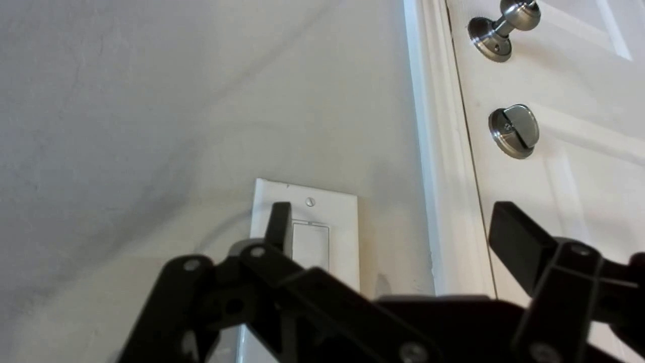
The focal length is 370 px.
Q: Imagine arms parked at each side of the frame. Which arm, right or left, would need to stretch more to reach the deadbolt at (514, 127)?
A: left
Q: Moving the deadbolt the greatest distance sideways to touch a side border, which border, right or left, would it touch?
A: left
